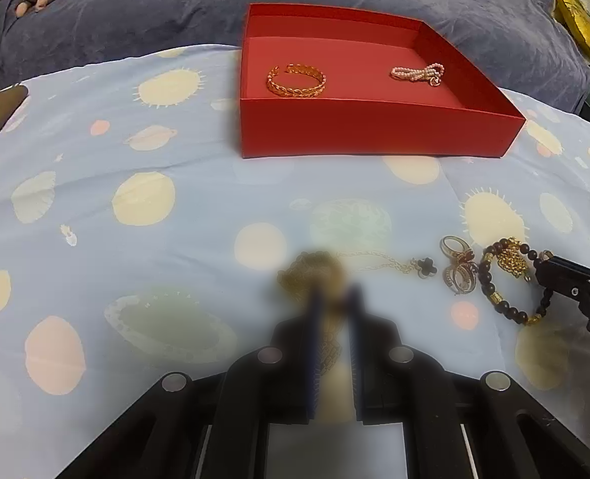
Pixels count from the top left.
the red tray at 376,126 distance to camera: 20 cm
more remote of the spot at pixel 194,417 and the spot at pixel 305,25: The spot at pixel 305,25
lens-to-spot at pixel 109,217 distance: 18 cm
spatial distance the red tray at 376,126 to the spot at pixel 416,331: 14 cm
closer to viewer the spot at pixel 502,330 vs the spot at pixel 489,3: The spot at pixel 502,330
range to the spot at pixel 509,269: 18 cm
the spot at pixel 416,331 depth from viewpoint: 16 cm
